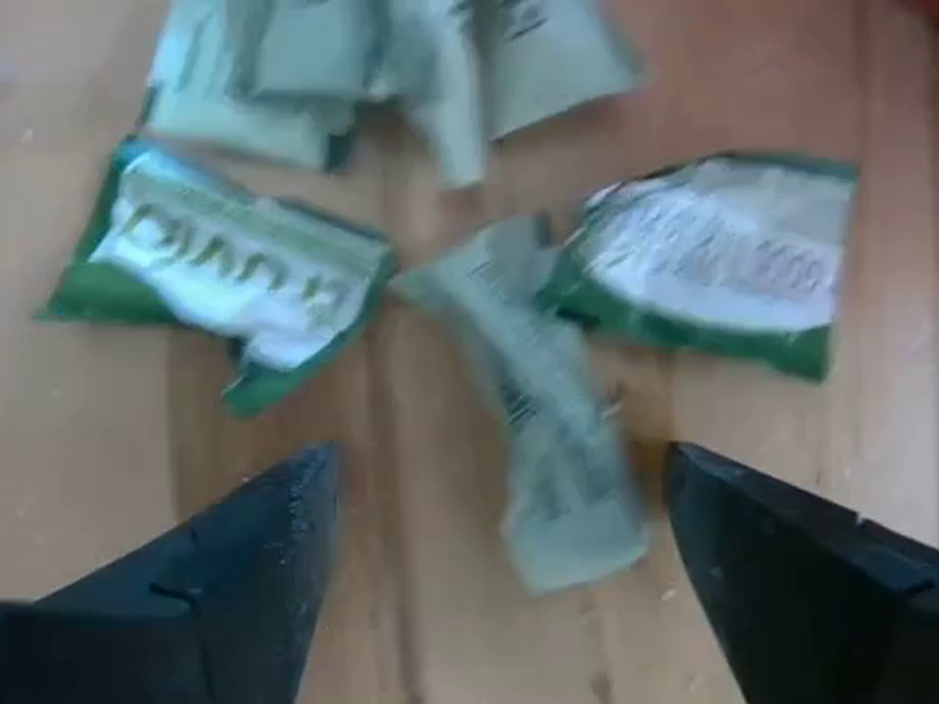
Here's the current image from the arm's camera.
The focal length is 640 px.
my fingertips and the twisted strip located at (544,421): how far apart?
1.0 centimetres from the fingertips.
